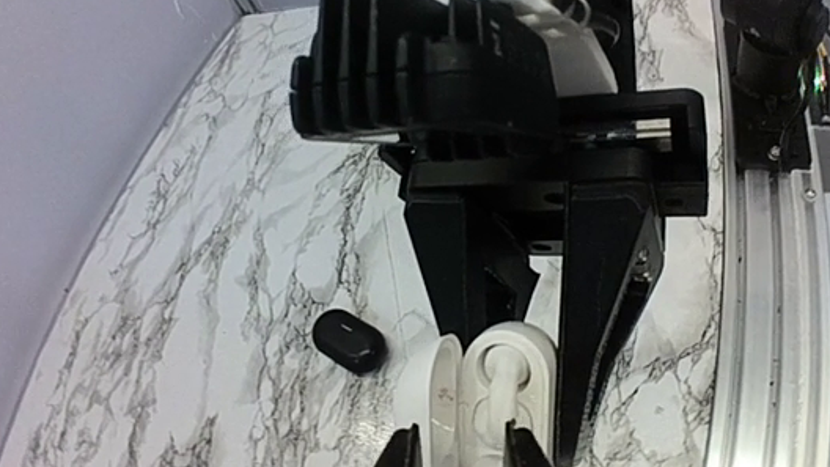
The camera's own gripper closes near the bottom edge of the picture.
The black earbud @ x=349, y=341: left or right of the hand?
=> left
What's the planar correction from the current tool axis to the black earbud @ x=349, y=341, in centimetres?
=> 8.4 left and 18.8 down
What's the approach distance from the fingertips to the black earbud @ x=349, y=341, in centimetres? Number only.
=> 23.5
